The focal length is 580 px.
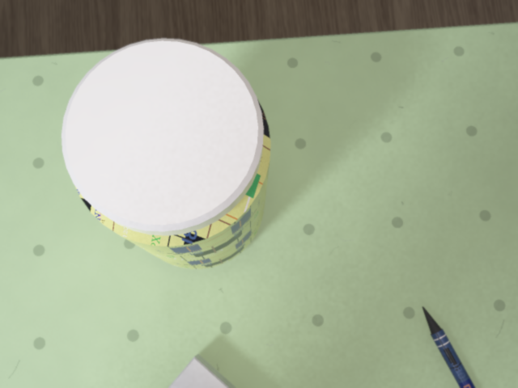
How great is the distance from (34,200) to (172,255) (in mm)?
134

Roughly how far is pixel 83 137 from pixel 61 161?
0.157 metres

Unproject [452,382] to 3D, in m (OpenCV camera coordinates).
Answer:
(0.109, 0.107, 0.329)

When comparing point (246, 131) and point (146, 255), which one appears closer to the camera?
point (246, 131)

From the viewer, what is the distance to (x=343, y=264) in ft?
1.120

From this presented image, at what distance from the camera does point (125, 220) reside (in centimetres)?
20.0

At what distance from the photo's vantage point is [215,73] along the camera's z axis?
21.0 centimetres

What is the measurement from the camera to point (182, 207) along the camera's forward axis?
20.1 centimetres

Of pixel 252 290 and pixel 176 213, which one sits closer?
pixel 176 213

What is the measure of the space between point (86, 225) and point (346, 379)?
6.86 inches

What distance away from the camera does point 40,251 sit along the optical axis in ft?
1.118

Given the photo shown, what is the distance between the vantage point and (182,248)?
0.750ft

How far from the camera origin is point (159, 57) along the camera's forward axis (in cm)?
21.1

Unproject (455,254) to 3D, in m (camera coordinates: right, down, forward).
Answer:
(0.116, 0.036, 0.343)

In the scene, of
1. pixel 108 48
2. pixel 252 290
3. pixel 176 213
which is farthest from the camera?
pixel 108 48

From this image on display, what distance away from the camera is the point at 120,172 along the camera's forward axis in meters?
0.203

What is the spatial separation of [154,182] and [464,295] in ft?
0.710
